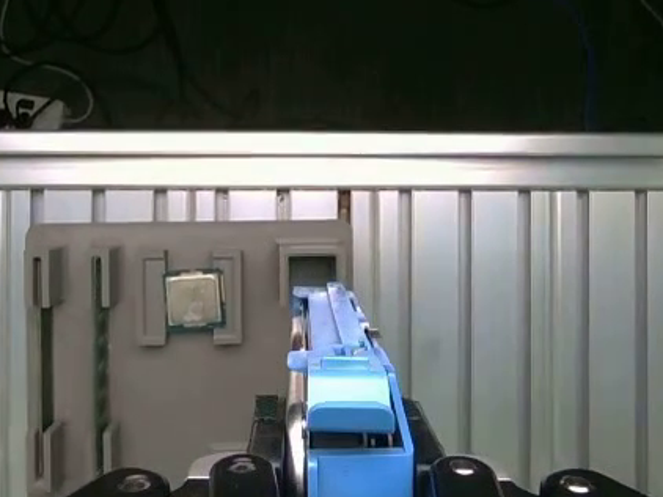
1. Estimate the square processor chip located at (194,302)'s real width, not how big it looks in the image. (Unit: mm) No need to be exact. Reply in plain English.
Around 34 millimeters across.
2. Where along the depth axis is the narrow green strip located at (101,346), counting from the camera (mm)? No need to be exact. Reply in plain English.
Maybe 382 millimeters.
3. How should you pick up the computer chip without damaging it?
Gently, by its edges
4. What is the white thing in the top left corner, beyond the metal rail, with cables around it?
Possibly a power strip or plug box
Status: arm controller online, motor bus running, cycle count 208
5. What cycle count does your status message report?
208 cycles
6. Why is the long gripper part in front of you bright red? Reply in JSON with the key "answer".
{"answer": "It isn't red; the long gripper part is blue."}
